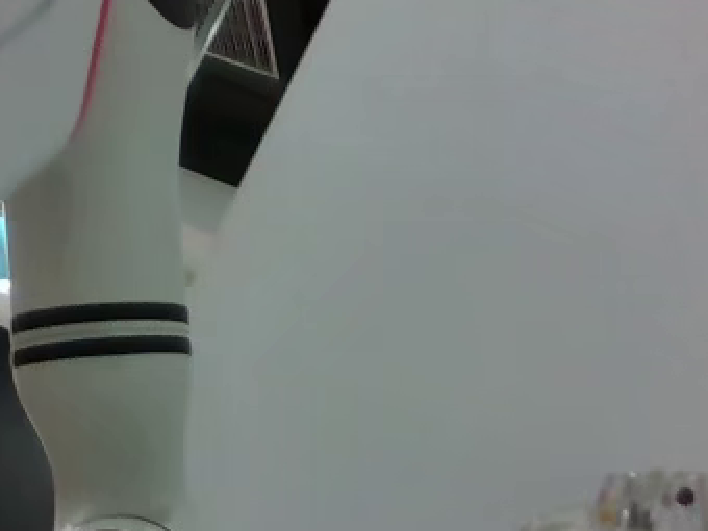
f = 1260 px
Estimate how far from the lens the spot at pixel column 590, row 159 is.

approx. 36.0 inches

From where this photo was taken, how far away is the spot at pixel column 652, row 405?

approx. 33.2 inches

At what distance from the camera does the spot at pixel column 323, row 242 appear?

approx. 35.3 inches

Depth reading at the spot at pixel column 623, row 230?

approx. 35.1 inches

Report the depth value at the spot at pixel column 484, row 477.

approx. 32.6 inches

